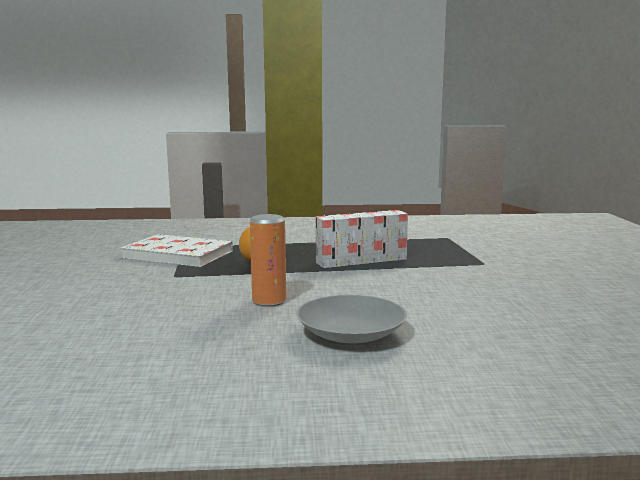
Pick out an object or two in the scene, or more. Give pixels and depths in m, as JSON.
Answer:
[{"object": "can", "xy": [268, 259], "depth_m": 0.917}, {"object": "book", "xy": [177, 250], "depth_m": 1.182}]

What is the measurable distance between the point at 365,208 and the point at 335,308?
4.678 m

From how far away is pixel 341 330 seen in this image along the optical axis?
2.740 feet

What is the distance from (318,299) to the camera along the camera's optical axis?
2.899 ft

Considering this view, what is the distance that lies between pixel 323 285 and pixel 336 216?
162mm

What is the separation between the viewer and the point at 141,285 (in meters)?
1.042

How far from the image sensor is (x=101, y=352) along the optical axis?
0.778m

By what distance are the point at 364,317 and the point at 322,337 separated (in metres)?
0.098

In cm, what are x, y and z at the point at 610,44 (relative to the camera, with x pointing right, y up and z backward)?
(213.1, 143.4, -453.8)

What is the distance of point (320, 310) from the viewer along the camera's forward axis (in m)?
0.876

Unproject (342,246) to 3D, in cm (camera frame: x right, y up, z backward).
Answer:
(4.1, -1.2, -113.7)

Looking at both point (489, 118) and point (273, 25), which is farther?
point (489, 118)

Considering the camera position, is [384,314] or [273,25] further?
[273,25]

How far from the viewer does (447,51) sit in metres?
6.301

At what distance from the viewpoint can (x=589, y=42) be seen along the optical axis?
4.705 metres

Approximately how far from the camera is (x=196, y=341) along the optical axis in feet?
2.659

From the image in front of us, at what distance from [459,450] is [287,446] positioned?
0.517 ft

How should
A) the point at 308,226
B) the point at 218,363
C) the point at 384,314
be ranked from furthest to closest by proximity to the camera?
the point at 308,226 → the point at 384,314 → the point at 218,363
